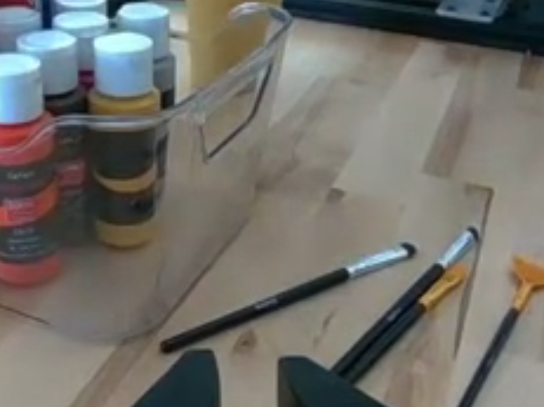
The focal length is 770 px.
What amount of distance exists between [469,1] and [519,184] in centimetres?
33.6

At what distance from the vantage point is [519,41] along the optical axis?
722mm

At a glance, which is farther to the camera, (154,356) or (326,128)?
(326,128)

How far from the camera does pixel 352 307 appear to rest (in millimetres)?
361

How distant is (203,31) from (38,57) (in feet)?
0.794

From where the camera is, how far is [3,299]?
33.0 cm

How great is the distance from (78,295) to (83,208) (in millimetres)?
39

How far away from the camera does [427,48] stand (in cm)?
71.0

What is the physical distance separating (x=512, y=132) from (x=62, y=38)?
0.341 meters

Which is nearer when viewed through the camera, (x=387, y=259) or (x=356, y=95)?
(x=387, y=259)

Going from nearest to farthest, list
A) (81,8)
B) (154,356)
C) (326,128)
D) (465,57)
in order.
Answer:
(154,356) → (81,8) → (326,128) → (465,57)

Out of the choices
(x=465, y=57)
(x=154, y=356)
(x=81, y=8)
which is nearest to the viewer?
(x=154, y=356)

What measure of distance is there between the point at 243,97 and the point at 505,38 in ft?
1.443

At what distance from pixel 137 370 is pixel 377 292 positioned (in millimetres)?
130

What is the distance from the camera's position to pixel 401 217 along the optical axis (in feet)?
1.449

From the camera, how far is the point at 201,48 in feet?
1.830

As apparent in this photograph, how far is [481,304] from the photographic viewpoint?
374 mm

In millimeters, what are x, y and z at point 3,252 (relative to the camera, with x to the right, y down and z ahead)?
(-122, 22, 333)

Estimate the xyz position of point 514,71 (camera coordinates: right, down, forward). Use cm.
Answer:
(19.7, -10.8, 66.7)

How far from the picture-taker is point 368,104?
58.7 centimetres

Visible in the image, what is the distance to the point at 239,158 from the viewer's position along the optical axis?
388 millimetres

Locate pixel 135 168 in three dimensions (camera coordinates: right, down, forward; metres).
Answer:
(-0.059, -0.015, 0.322)

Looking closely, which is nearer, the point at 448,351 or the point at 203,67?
the point at 448,351
